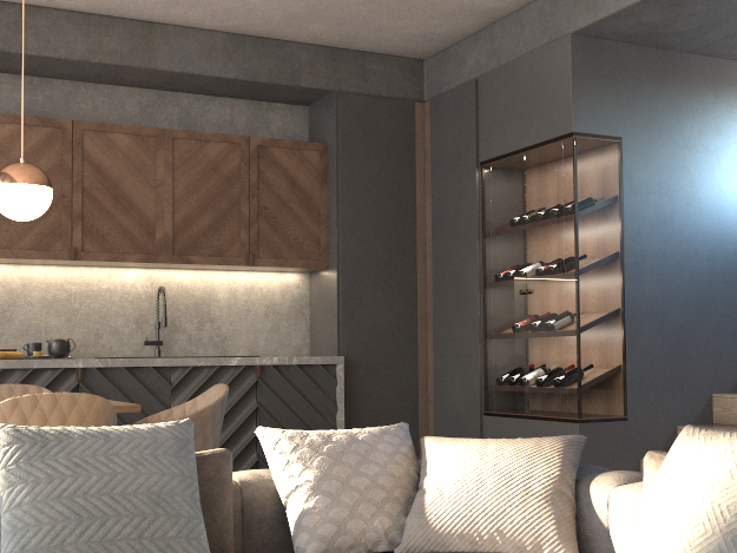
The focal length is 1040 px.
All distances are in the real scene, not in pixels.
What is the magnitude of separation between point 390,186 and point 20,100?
8.06 feet

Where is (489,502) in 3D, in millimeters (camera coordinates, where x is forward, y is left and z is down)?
(2885, -340, 633)

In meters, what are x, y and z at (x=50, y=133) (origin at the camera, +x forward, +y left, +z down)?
(6.43, 1.93, -0.86)

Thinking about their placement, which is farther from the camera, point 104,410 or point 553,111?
point 553,111

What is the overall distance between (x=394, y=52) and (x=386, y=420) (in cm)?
254

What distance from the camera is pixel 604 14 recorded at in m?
5.60

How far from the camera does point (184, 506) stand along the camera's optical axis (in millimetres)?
2664

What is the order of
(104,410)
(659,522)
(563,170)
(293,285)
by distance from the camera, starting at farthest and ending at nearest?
1. (293,285)
2. (563,170)
3. (104,410)
4. (659,522)

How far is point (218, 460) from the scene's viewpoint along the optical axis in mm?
2906

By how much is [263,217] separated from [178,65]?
111 centimetres

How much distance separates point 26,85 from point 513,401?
3.66 m

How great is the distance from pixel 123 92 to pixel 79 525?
4.92 metres

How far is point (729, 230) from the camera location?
20.6 feet

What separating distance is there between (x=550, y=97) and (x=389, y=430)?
334cm

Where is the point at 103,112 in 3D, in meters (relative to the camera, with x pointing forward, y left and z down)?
(6.93, 1.73, -1.07)

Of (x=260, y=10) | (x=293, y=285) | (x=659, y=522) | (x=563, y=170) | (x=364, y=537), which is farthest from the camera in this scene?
(x=293, y=285)

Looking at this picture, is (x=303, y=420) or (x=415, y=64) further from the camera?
(x=415, y=64)

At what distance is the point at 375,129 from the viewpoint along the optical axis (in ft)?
23.6

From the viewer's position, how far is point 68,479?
8.49ft

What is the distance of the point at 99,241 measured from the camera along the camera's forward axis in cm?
651

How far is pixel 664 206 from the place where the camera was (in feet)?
19.9

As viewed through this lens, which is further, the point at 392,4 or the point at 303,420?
the point at 303,420

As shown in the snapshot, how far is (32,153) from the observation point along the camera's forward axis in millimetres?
6381
